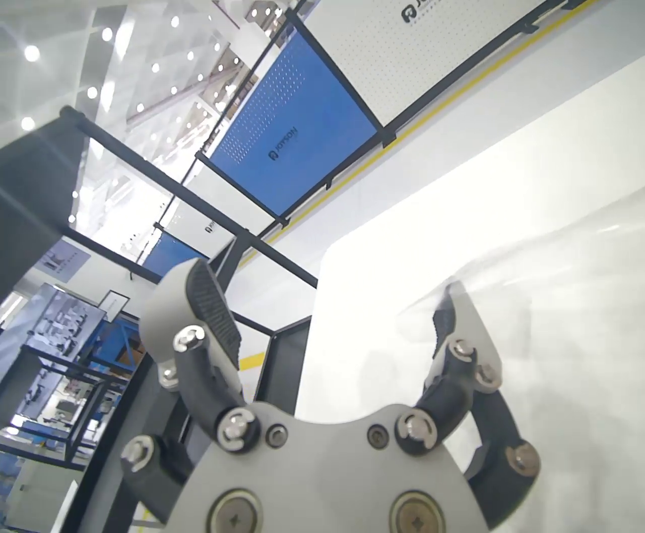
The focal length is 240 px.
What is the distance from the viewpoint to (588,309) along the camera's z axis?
0.14m

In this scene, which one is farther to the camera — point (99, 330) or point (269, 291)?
point (99, 330)

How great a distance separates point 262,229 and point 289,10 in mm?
1960

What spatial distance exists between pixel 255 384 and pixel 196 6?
5.82m

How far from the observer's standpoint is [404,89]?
1736 mm

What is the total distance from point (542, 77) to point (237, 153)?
89.42 inches

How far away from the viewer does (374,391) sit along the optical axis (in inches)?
8.49

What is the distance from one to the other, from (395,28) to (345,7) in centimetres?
34.5

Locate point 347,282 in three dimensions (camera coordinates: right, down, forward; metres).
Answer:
(0.027, 0.023, 0.332)

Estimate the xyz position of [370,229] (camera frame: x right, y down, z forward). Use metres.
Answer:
(0.063, -0.055, 0.364)

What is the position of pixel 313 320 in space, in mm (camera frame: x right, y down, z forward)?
(-21, 78, 342)

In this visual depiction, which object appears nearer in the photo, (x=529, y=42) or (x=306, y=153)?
(x=529, y=42)

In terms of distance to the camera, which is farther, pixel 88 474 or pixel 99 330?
pixel 99 330

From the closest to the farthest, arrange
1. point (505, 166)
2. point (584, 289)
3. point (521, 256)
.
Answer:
point (584, 289)
point (521, 256)
point (505, 166)

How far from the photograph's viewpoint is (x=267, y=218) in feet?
9.07

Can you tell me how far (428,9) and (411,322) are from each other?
6.908 ft

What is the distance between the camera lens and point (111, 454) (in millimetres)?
454

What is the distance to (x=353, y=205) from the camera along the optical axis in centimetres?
182.1

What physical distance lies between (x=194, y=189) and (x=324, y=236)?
68.34 inches

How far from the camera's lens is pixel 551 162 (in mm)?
204

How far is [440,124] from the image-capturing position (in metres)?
1.59

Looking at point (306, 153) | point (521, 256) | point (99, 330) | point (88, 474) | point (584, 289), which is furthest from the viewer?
point (99, 330)

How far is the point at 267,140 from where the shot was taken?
6.937ft
